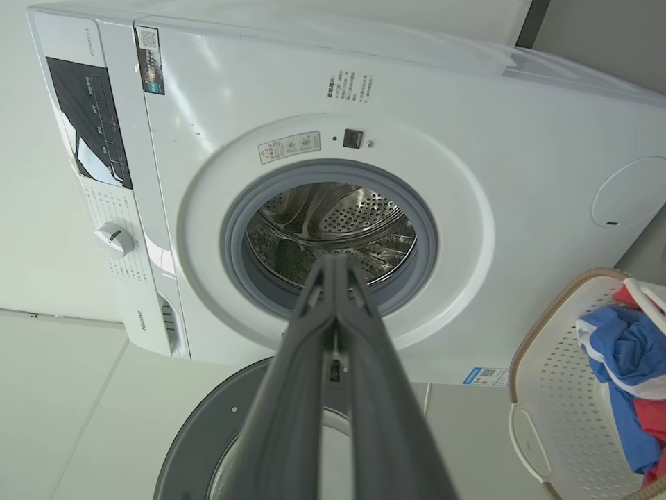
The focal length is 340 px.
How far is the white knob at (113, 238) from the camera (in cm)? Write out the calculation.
True size ≈ 5.3 cm
Opposite edges: (102, 226), (126, 254)
Apparent size = √((126 - 102)² + (254 - 226)²) = 37 px
Depth = focal length × true size / apparent size = 340 × 5.3 / 37 = 48.7 cm
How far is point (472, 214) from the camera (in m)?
0.487
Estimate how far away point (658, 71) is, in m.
0.512
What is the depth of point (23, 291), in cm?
126.3
